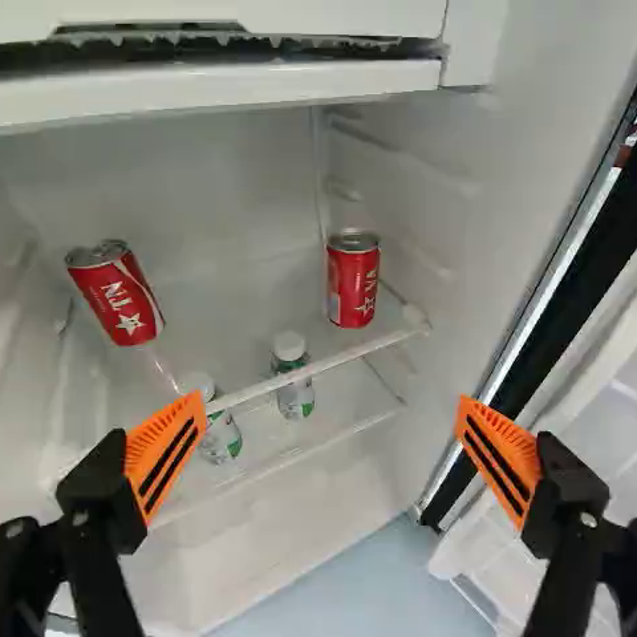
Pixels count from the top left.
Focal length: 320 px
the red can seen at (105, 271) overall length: 106 millimetres.
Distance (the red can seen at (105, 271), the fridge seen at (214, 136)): 233 millimetres.
